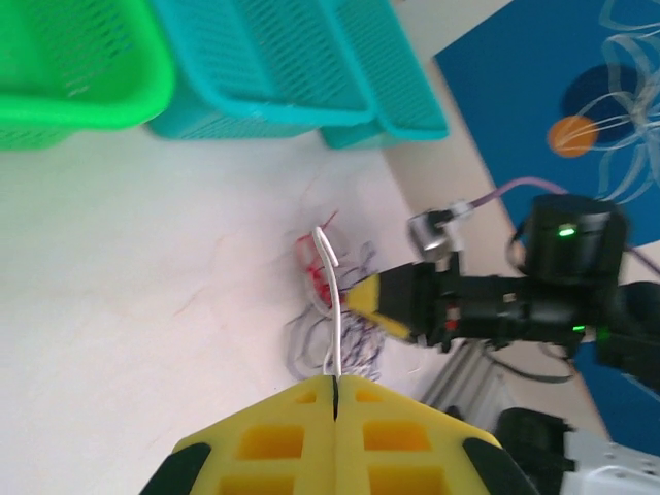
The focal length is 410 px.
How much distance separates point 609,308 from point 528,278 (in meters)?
0.062

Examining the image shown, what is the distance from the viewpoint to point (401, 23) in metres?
0.713

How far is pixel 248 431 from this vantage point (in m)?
0.069

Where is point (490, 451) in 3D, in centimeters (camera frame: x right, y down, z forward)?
(2.4, 3.1, 6.1)

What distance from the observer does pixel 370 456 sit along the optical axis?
0.061 m

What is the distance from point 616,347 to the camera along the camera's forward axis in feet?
0.986

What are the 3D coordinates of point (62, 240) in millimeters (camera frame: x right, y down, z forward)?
(-179, -4, 268)

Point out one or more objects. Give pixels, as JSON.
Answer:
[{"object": "strand", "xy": [332, 309]}]

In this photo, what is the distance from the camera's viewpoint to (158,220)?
327 millimetres

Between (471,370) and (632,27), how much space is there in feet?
1.782

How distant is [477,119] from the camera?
67.6 cm

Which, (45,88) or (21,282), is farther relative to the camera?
(45,88)

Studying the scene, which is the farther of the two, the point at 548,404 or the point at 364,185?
the point at 548,404

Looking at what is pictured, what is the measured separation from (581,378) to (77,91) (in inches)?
30.67

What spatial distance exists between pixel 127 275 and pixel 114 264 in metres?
0.012

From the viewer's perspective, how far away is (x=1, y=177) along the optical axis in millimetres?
254

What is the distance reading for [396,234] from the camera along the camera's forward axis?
2.064 feet

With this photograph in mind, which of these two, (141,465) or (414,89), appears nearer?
(141,465)
